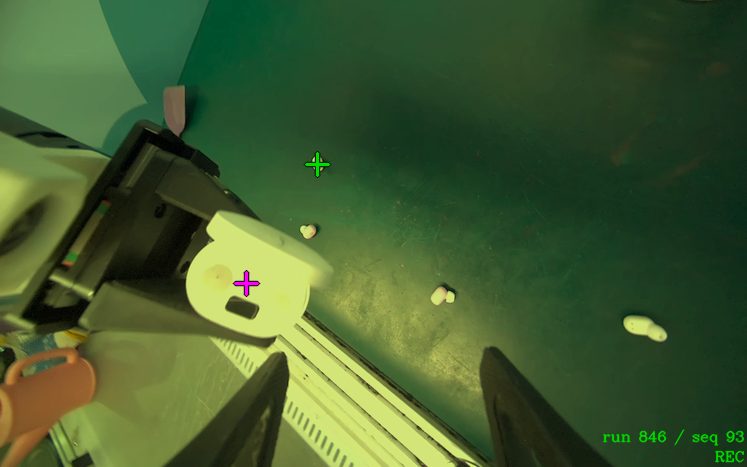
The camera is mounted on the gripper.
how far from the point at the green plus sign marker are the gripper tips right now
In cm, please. 33.8 centimetres from the fingertips.
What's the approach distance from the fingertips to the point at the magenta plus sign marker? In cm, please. Around 3.4 centimetres to go.
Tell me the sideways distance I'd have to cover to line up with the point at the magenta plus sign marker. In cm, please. Approximately 5.9 centimetres to the left.
